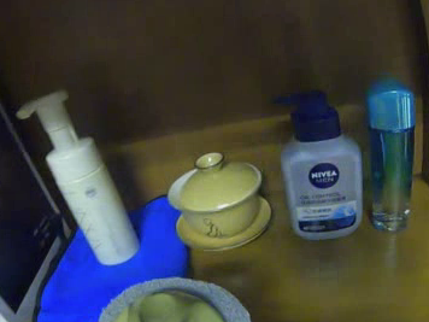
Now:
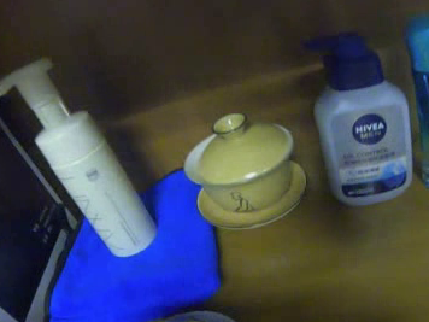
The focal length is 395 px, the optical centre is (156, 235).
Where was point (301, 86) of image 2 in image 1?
[277, 131]
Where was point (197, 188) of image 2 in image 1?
[176, 213]
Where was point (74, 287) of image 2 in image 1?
[63, 286]
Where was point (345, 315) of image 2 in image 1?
out of view
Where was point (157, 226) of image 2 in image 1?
[140, 241]
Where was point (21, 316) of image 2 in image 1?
[14, 306]
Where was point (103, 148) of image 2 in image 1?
[101, 171]
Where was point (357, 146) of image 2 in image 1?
[312, 189]
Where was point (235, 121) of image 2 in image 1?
[214, 159]
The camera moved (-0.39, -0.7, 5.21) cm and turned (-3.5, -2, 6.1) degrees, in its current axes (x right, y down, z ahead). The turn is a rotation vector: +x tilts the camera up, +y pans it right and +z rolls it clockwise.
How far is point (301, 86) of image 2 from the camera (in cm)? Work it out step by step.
Same point in image 1: (277, 131)
Lens distortion: too large to triangulate
Depth by eye ≈ 28.6 cm
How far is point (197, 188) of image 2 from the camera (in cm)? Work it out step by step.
Same point in image 1: (176, 213)
Lens distortion: too large to triangulate
Depth by eye ≈ 33.1 cm
